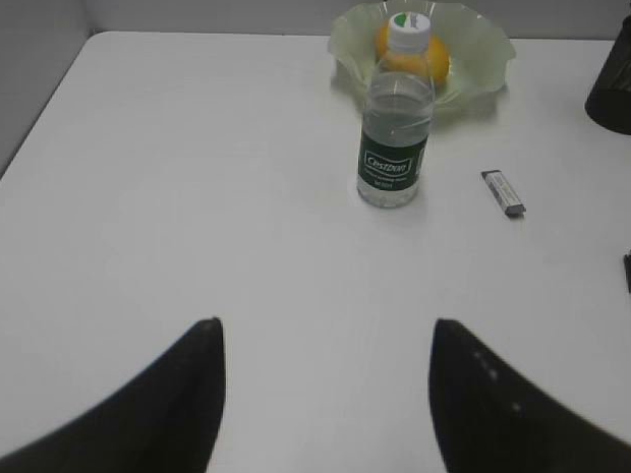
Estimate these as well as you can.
The camera sees the surface at column 256, row 409 at a depth of thirty-five centimetres.
Between the surface at column 298, row 453 and the surface at column 172, row 104, the object deeper in the scene is the surface at column 172, row 104.
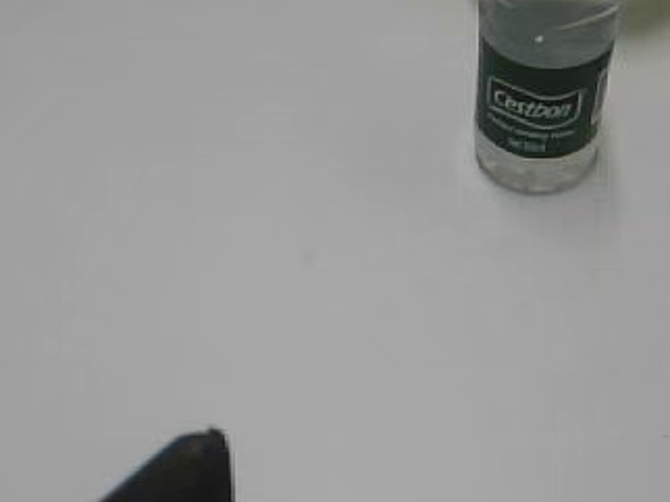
The camera sees the surface at column 61, row 5 at a depth of fifty-eight centimetres.
Between the surface at column 286, row 292 and the surface at column 365, row 107, the object deeper in the scene is the surface at column 365, row 107.
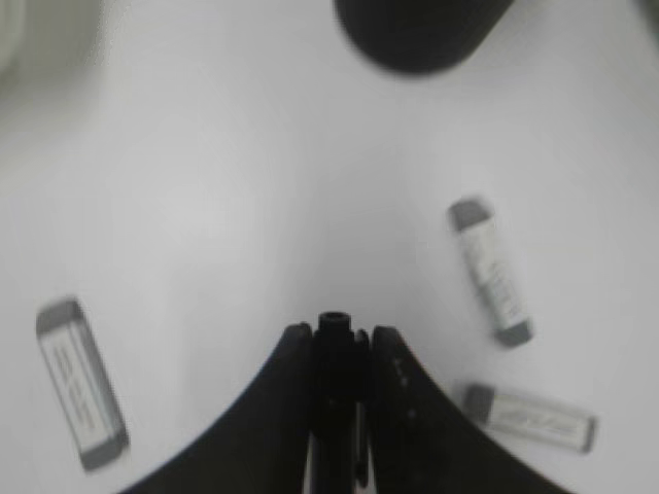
The camera sees the surface at column 135, row 310 at a depth of twenty-one centimetres.
Between the surface at column 333, row 390 and the surface at column 557, row 148, the object deeper in the scene is the surface at column 557, row 148.
